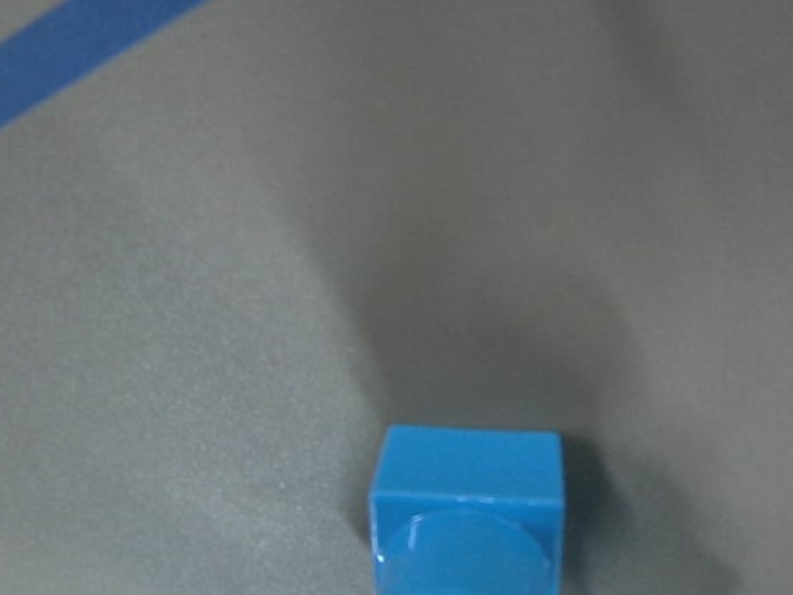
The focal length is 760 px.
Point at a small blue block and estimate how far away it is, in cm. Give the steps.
Position in the image: (463, 503)
Endpoints: (371, 534), (561, 534)
Apparent size = 561 - 371 = 190 px
True size ≈ 2.5 cm
Depth = focal length * true size / apparent size = 760 * 2.5 / 190 = 10.0 cm
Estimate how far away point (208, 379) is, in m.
0.12
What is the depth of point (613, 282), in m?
0.11
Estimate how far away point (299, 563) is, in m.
0.12
